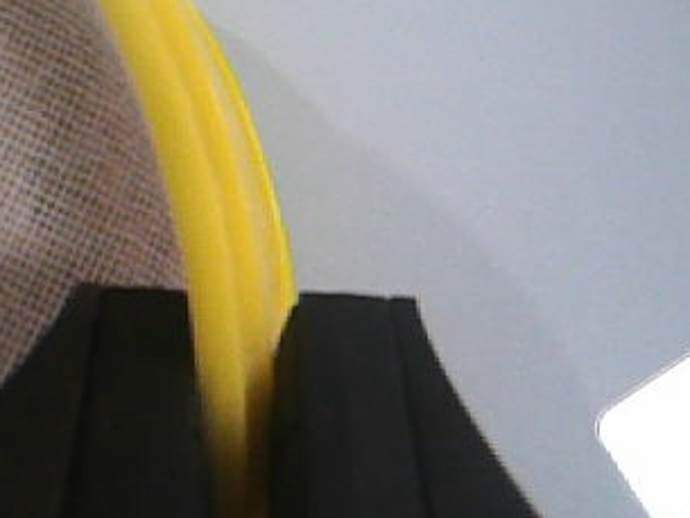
I want to know how far point (12,195) is from the camera. Give it in cm. Reply in plain English.
Depth: 14.2 centimetres.
Tell me the distance from the camera to point (170,98). Give it in cm. Reply in plain English.
Maybe 10.3 centimetres.
Given 20 centimetres, is point (345,329) nearer the camera than that? (yes/no)
Yes
What's the range from the camera to point (424,367) in cm? Reply in plain English.
10.6 centimetres.
